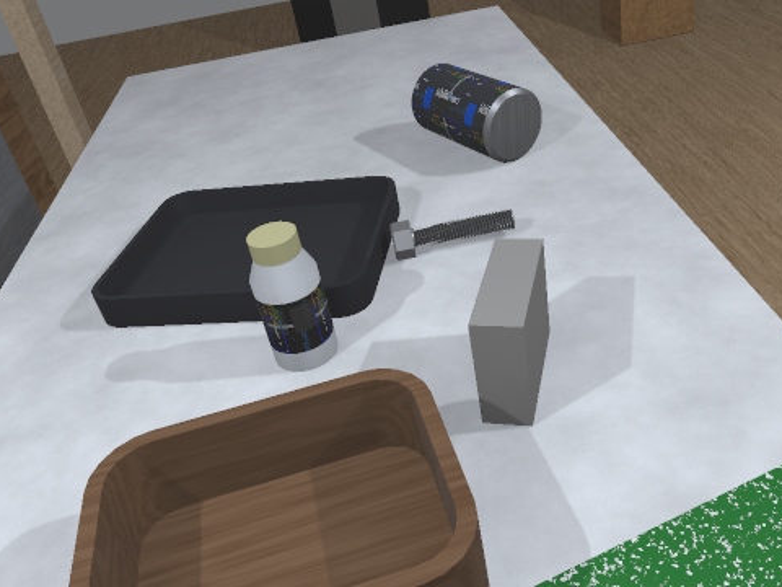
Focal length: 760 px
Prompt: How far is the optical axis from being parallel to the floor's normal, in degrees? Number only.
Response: 56

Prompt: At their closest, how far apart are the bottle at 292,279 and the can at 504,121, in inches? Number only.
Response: 9

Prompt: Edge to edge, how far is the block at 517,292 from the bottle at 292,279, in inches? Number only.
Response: 4

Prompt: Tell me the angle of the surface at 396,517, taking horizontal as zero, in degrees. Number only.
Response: 0

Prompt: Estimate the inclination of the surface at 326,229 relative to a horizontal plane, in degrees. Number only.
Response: 0

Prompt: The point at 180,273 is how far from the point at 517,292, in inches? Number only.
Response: 12

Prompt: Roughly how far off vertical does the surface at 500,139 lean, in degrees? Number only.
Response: 0

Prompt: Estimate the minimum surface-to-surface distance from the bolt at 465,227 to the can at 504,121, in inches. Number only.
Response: 4

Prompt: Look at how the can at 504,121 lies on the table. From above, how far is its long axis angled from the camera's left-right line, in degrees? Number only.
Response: 58

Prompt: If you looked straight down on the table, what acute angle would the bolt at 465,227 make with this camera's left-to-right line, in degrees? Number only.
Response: 5

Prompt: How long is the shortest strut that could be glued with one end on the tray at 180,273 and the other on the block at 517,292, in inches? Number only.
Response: 4

